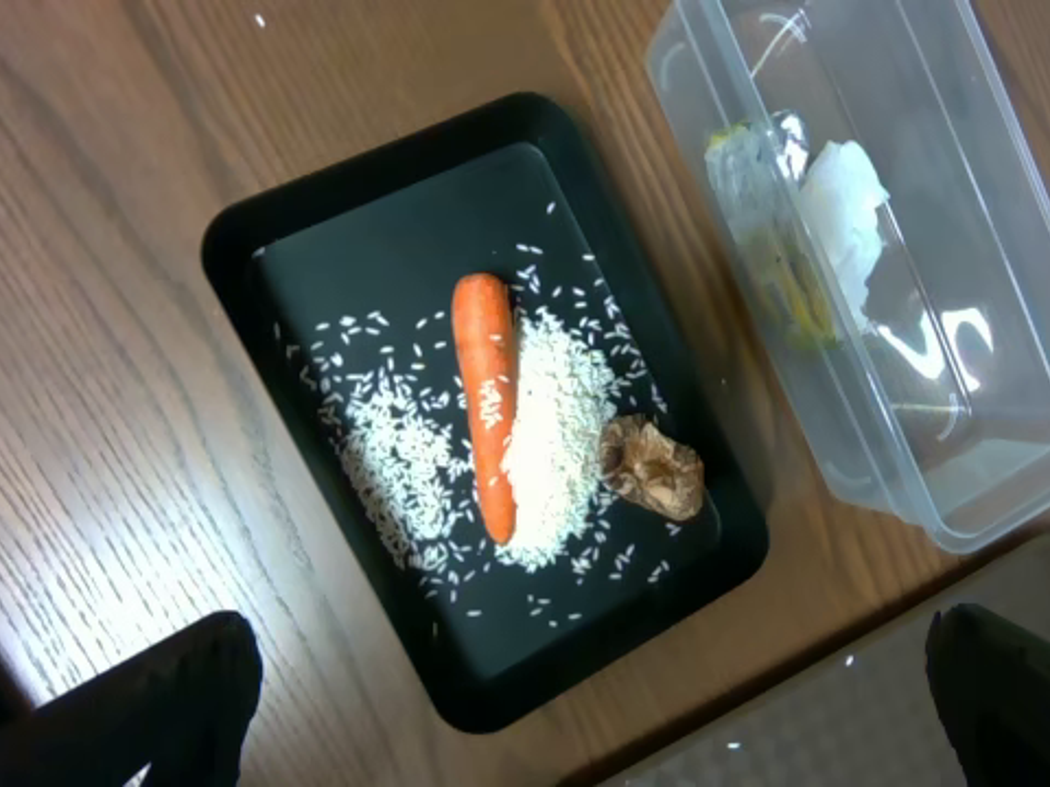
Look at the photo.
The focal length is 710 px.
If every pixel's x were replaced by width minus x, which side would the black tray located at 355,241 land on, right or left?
right

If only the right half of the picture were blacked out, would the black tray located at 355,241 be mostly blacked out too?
no

